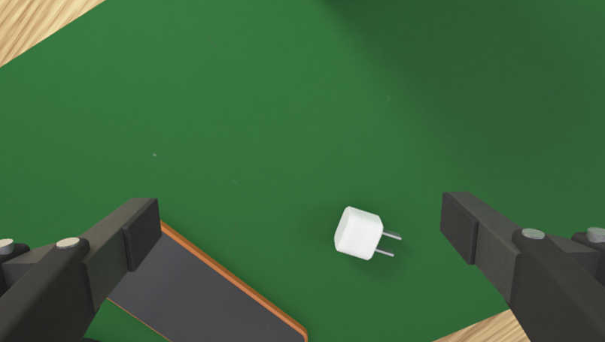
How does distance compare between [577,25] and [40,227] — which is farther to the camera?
[40,227]

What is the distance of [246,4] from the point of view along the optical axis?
0.756 feet

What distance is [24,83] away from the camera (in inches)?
9.62

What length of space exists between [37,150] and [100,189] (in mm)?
46

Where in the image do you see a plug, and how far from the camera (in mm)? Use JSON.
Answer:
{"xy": [361, 234], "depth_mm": 249}

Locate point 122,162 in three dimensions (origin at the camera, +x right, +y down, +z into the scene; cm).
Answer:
(-11.7, -0.5, 25.9)

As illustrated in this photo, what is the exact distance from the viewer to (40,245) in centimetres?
27.7

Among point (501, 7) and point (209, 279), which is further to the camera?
point (209, 279)

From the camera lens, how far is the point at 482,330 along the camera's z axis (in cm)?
29.7

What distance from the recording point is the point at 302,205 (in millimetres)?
268

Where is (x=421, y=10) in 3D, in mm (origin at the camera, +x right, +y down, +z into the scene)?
(69, -93, 231)

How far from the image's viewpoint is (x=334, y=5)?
0.756 feet

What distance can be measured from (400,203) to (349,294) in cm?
7.7

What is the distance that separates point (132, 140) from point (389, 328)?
8.82 inches

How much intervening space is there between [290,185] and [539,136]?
161 millimetres

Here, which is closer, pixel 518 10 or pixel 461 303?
pixel 518 10

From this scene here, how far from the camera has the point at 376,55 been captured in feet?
0.784

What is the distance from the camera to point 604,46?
237 mm

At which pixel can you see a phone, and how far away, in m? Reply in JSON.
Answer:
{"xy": [202, 301], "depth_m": 0.281}
